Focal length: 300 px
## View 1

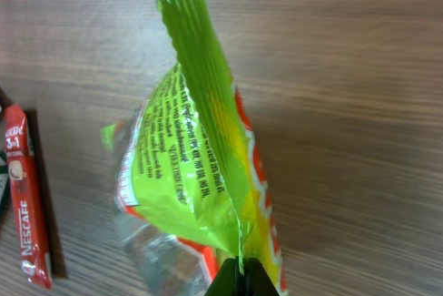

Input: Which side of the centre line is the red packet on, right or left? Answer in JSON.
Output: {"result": "left"}
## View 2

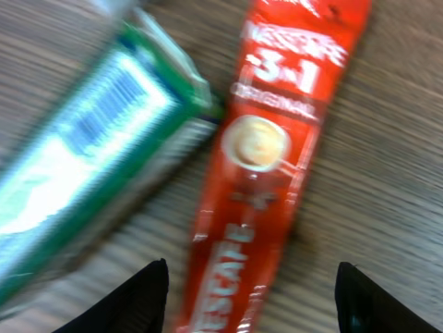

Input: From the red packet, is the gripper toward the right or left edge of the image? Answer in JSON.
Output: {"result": "left"}
